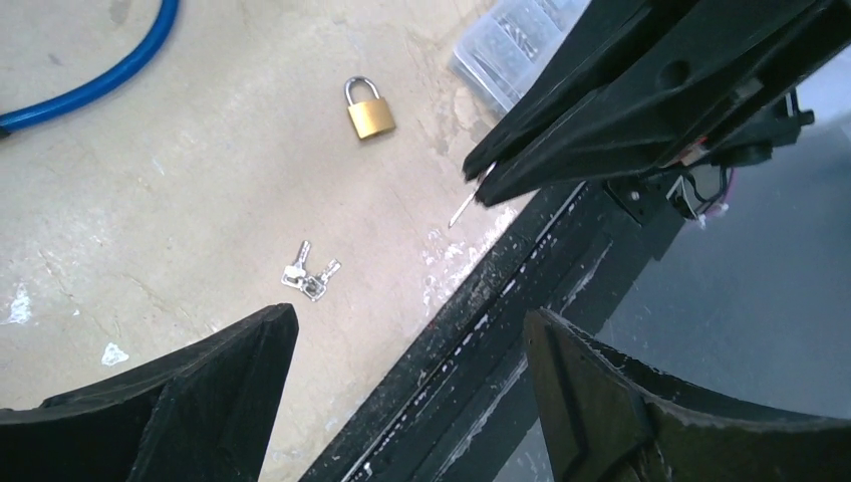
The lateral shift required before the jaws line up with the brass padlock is 48 millimetres left.
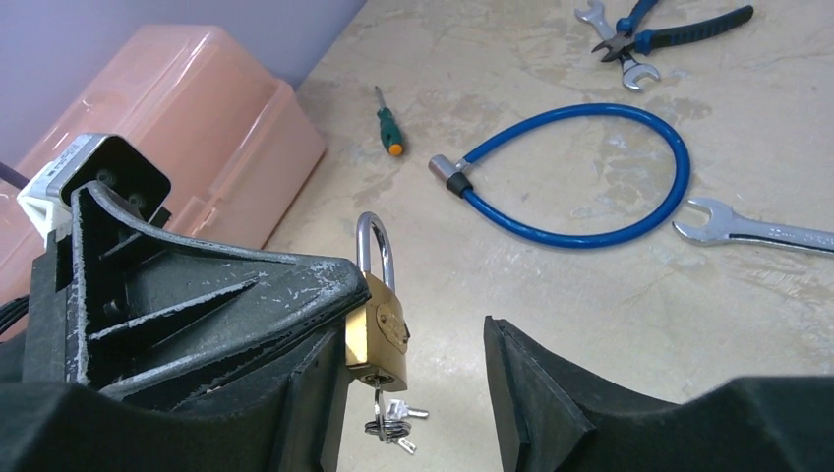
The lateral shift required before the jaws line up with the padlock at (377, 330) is 13 millimetres left.
